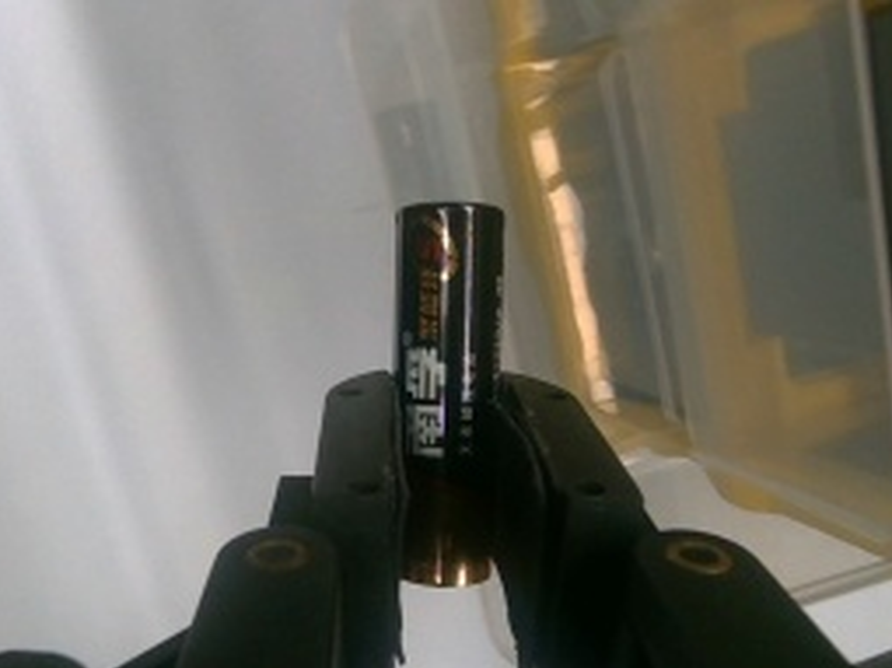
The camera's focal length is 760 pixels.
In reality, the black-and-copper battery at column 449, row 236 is 13 millimetres wide.
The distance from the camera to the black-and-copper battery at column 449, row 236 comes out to 97 millimetres.
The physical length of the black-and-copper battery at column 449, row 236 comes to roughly 52 millimetres.
